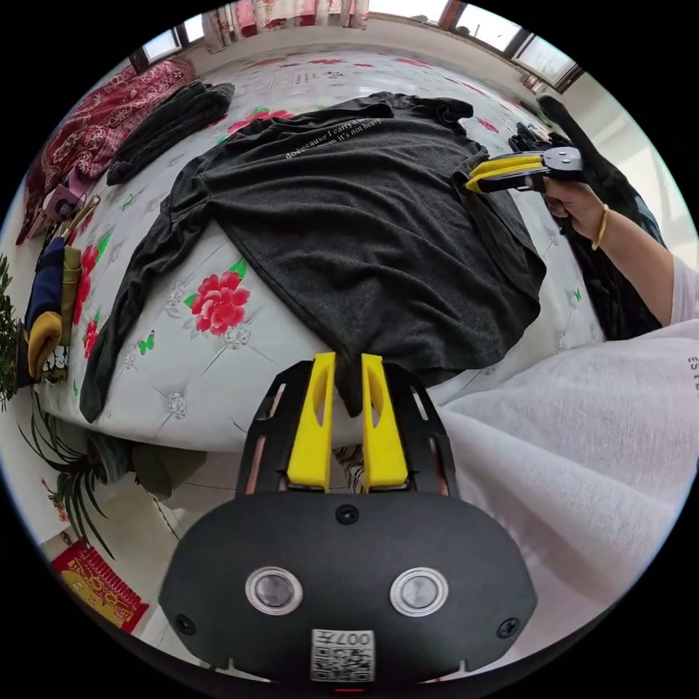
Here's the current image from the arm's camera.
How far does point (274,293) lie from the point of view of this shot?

22.8 cm

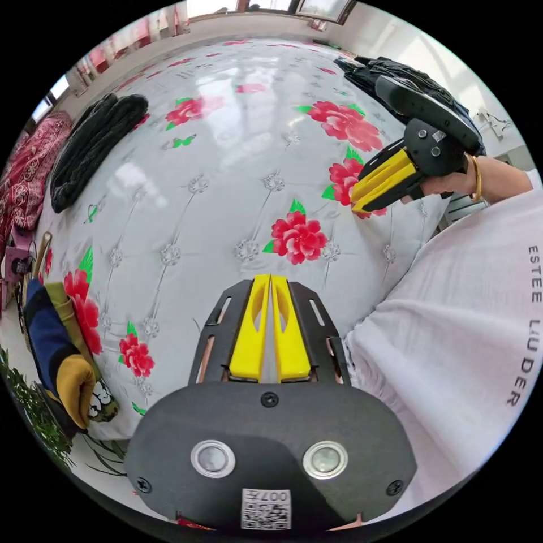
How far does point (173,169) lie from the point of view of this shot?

22.4 cm

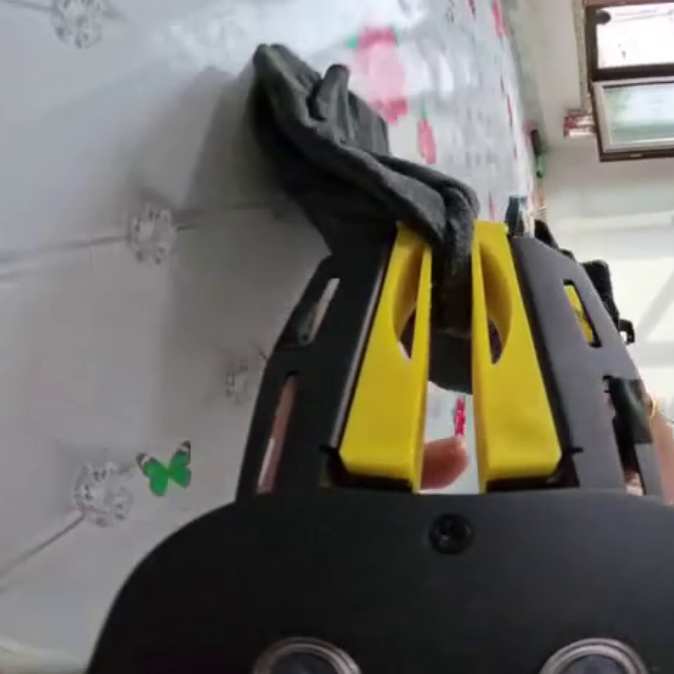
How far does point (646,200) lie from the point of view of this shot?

195.3 cm

